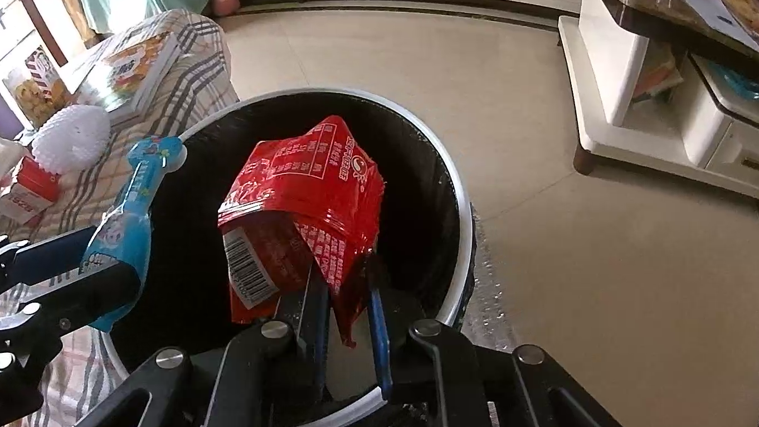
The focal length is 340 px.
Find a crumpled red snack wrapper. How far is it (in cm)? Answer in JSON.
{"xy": [311, 198], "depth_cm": 10.5}
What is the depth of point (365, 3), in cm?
148.3
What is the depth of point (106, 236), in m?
0.124
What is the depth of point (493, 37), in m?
1.129
